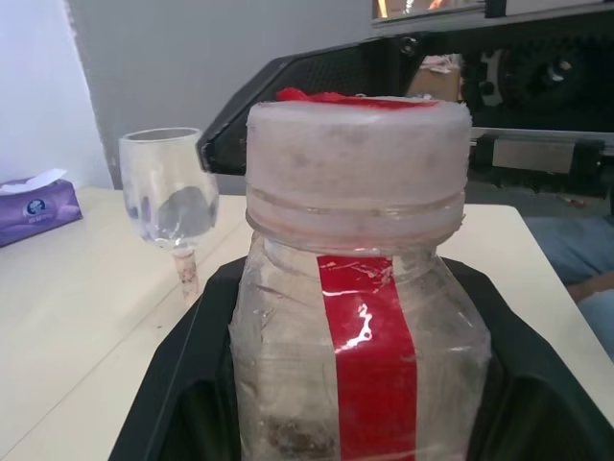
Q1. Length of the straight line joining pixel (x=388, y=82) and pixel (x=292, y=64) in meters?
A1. 0.031 m.

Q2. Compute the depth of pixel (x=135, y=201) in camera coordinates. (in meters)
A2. 0.264 m.

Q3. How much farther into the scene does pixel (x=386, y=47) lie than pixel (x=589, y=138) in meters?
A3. 0.021 m.

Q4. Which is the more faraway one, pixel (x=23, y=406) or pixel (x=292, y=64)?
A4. Pixel (x=23, y=406).

